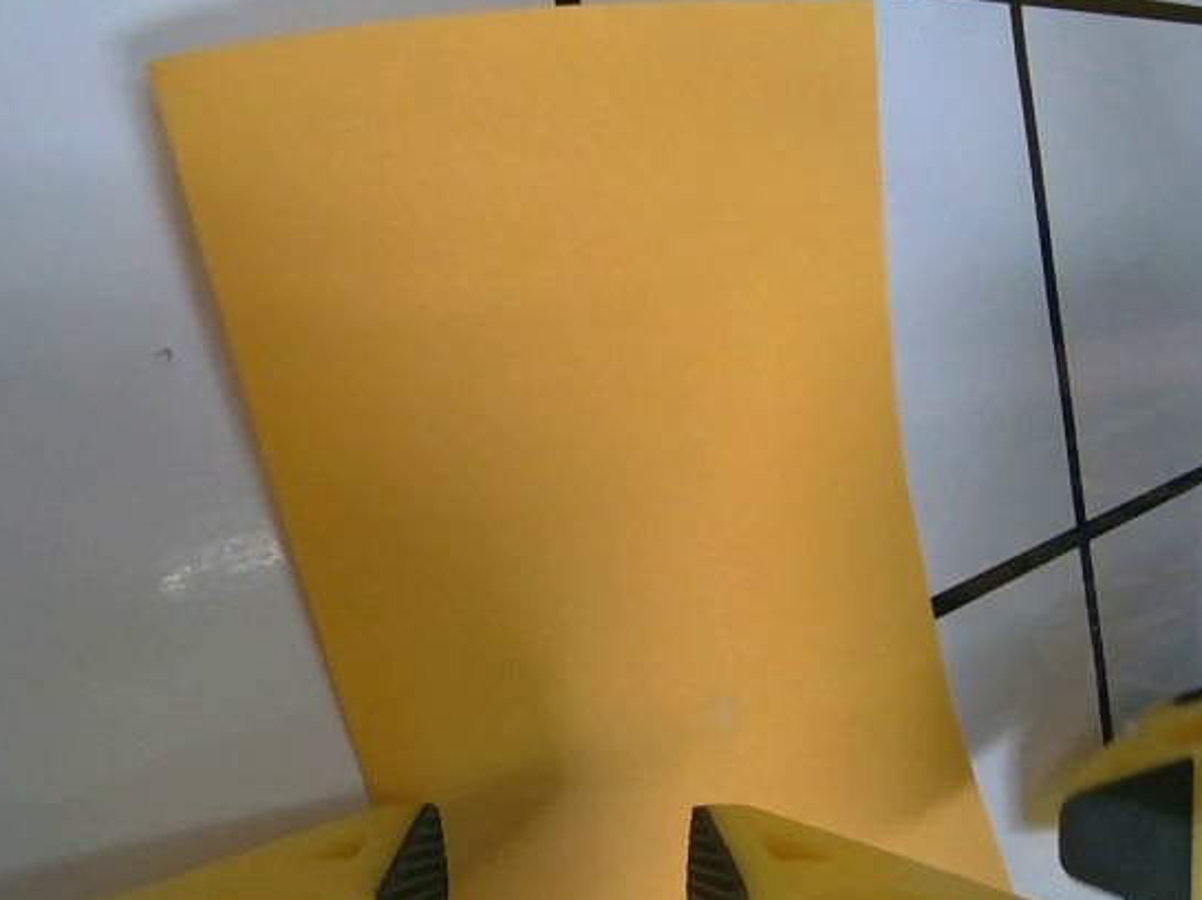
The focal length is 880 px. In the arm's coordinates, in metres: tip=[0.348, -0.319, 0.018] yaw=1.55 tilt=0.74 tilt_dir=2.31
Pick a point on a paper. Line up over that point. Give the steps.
Paper: at (548, 261)
Going straight down, the gripper lands at: (521, 821)
Error right in the image ~ 0.003 m
Error up in the image ~ 0.066 m
Image right, in the arm's axes = (cos(yaw), sin(yaw)) = (cos(1.55), sin(1.55)) = (0.021, 1.000)
Image up, in the arm's axes = (-sin(yaw), cos(yaw)) = (-1.000, 0.021)
Move = error right * image right + error up * image up = 0.003 * (0.021, 1.000) + 0.066 * (-1.000, 0.021) = (-0.066, 0.004) m
Goal = tip + move = (0.348, -0.319) + (-0.066, 0.004) = (0.282, -0.315) m
Distance to move = sqrt((-0.066)**2 + 0.004**2) = 0.066 m
Lined up to begin with (within 0.02 m)? 0.066 >= 0.02, so no
